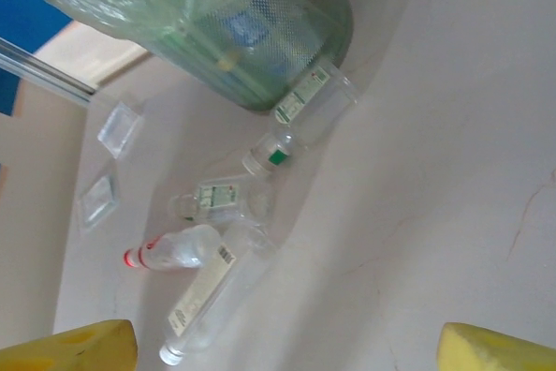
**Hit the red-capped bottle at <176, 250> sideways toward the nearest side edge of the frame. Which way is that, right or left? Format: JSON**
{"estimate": "left"}

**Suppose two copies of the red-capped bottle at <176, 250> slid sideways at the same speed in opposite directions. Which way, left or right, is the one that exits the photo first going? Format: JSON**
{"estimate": "left"}

